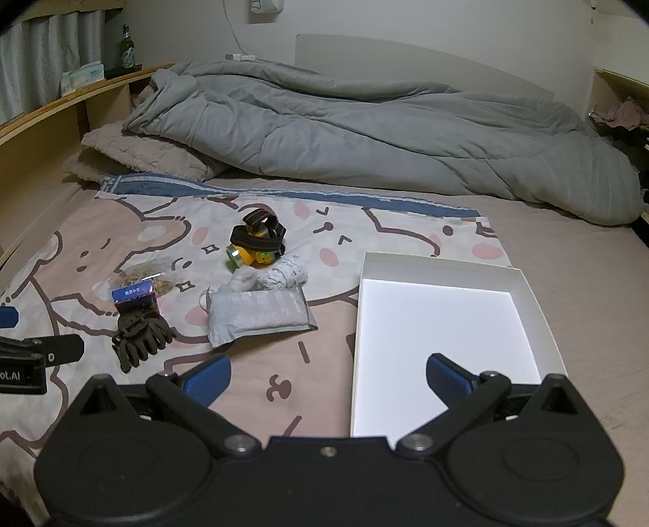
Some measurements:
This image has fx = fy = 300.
camera to the spot at (424, 390) longer than camera to the empty white box near (440, 324)? Reply YES or NO. NO.
How far is the spot at (310, 97) from me, looking through this camera? 83.3 centimeters.
Determine the distance from the empty white box near (440, 324) to the spot at (227, 253). 35.0 centimeters.
Would you say the spot at (108, 276) lies more than 20 centimeters from where the camera is? Reply YES or NO. YES.
Answer this for the image: the spot at (227, 253) closer to the camera than the spot at (481, 444)? Reply YES or NO. NO.
Can you tell how far the spot at (459, 196) is from the camera? 75.0 centimeters.
